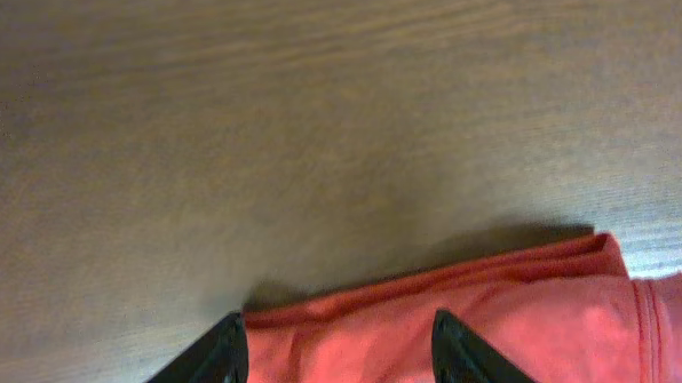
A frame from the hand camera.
Input: How far forward along the gripper's axis does the fabric at x=596, y=329 sit relative to the gripper's fingertips, in mm? No need to be exact. Don't use digits.
Output: seventy-one millimetres
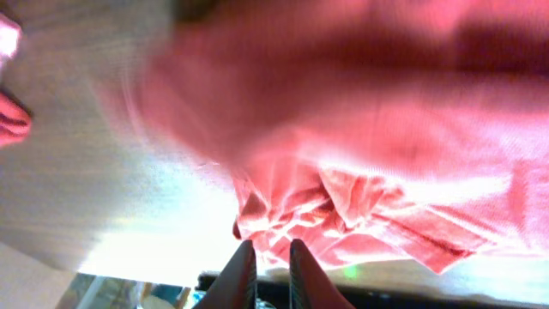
Input: How far forward along the gripper's axis does the fabric at x=263, y=102 sit relative to the gripper's fingertips, in mm? No need to be exact. Don't use digits.
Output: sixty-seven millimetres
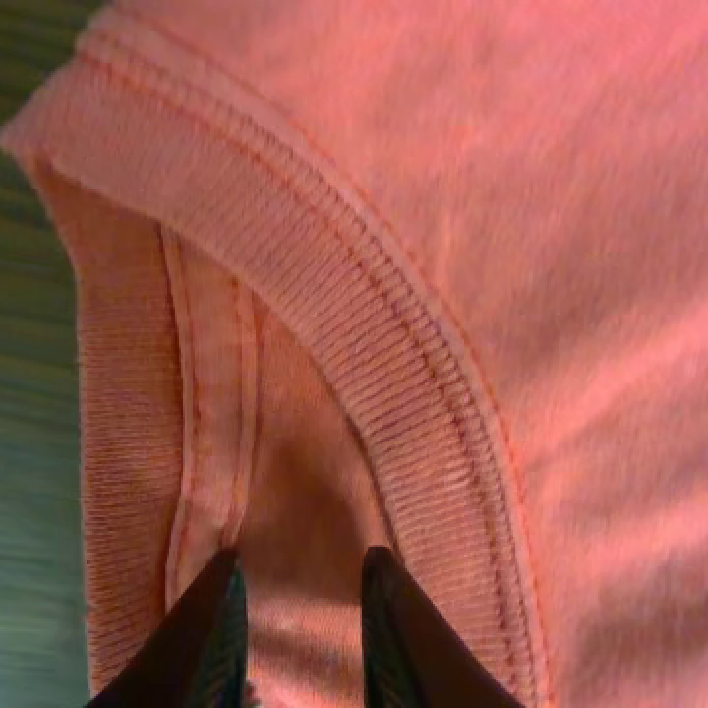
Input: How far forward along the gripper's axis does the fabric at x=500, y=246 sit relative to the gripper's fingertips, in mm? No need to be exact. Don't use digits.
Output: twenty-six millimetres
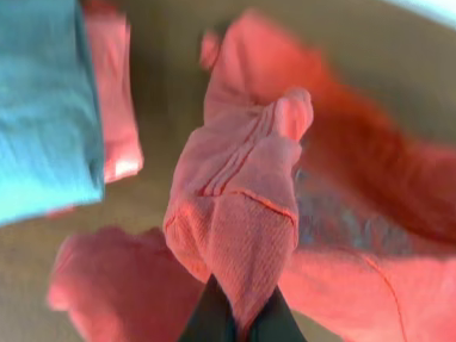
Input: How far forward along the gripper's axis does the fabric at x=4, y=150 sit relative to the gripper's fingertips, in mm? No need to be exact. Don't use digits.
Output: two hundred nineteen millimetres
